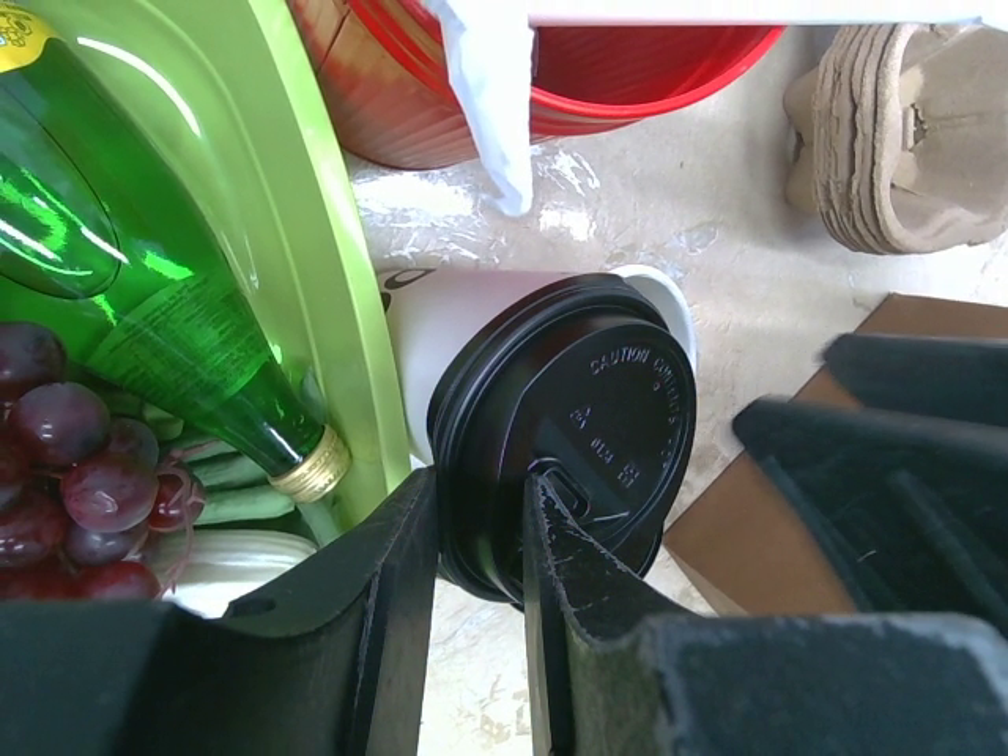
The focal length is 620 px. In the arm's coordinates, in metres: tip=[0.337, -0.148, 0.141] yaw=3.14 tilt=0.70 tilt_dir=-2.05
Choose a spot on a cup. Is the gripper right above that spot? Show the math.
Cup: at (555, 374)
Where the gripper would land: (480, 484)
Offset right in the picture: about 0.015 m
Offset up in the picture: about 0.028 m
Picture right, in the arm's axes = (cos(yaw), sin(yaw)) = (cos(3.14), sin(3.14)) = (-1.000, 0.002)
Picture up, in the arm's axes = (-sin(yaw), cos(yaw)) = (-0.002, -1.000)
Move = offset right * picture right + offset up * picture up = 0.015 * (-1.000, 0.002) + 0.028 * (-0.002, -1.000) = (-0.015, -0.028) m
Target = tip + move = (0.337, -0.148) + (-0.015, -0.028) = (0.322, -0.176) m
Length of the move = sqrt((-0.015)^2 + (-0.028)^2) = 0.032 m
Lined up (within 0.02 m)? 0.032 >= 0.02, so no
